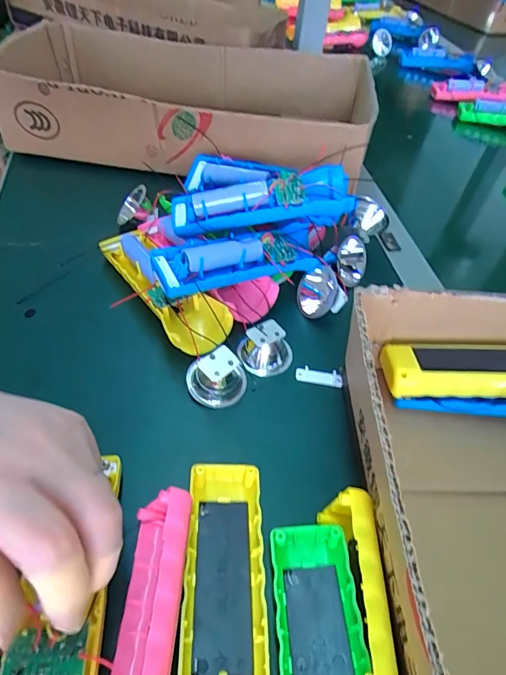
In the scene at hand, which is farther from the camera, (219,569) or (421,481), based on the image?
(421,481)

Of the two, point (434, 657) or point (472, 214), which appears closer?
point (434, 657)

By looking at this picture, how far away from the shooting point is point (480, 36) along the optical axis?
1004 millimetres

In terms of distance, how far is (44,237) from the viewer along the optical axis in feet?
1.36

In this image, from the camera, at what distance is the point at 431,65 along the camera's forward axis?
33.47 inches

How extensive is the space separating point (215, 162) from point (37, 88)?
192mm

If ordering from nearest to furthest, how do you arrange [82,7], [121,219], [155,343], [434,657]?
1. [434,657]
2. [155,343]
3. [121,219]
4. [82,7]

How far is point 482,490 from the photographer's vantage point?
10.01 inches

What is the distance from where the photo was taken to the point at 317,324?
369 mm

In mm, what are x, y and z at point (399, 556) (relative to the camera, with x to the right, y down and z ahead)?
(70, 105, 183)

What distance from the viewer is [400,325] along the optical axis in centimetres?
29.1

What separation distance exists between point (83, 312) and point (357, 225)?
9.97 inches

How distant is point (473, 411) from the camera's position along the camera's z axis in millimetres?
277

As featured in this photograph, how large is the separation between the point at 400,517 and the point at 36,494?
0.495ft

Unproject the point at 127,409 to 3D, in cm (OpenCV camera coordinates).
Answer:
(-10.0, 6.0, 32.5)

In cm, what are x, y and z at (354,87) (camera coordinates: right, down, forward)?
(12.4, -29.9, 54.1)

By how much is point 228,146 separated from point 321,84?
169 mm

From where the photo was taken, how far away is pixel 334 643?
191 mm

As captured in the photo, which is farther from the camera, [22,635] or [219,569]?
[219,569]

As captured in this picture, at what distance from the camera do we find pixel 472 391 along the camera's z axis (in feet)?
0.88

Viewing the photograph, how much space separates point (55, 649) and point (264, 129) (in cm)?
46.0

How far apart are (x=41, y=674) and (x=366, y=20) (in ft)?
4.25

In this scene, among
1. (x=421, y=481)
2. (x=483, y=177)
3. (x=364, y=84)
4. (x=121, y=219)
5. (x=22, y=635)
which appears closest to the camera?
(x=22, y=635)
